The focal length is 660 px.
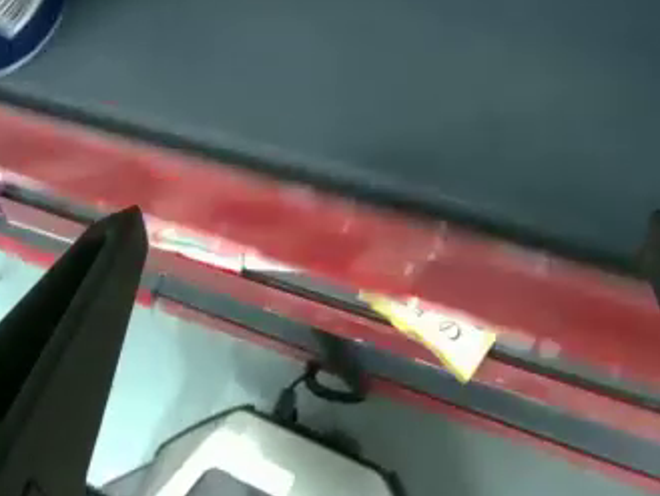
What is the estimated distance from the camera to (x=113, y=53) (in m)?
0.250

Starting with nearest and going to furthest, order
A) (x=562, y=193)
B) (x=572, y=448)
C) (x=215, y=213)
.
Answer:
(x=562, y=193), (x=215, y=213), (x=572, y=448)

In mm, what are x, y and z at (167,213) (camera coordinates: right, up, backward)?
(-63, 13, -257)

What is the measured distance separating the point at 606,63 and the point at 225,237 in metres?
0.145

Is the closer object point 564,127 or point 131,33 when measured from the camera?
point 564,127

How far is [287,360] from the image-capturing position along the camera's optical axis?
1.121 metres

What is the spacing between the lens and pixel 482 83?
0.205 meters

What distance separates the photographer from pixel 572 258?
0.613 ft

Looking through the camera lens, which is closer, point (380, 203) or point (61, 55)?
point (380, 203)

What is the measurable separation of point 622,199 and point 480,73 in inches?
2.32

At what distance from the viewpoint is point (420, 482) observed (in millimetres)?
1037

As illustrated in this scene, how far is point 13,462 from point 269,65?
0.590 ft

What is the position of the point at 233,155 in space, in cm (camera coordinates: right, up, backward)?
(-3.3, 3.1, -22.5)

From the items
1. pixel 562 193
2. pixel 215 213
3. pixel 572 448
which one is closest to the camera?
pixel 562 193

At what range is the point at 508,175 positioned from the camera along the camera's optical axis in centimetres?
19.5

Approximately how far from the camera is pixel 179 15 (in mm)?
245

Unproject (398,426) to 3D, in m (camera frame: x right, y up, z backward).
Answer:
(0.110, -0.290, -1.062)

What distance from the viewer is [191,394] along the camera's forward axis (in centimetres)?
119.4

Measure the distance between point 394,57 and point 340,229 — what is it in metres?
0.060

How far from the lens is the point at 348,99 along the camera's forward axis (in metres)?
0.217

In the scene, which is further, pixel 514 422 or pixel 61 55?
pixel 514 422

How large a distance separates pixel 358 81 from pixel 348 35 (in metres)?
0.018
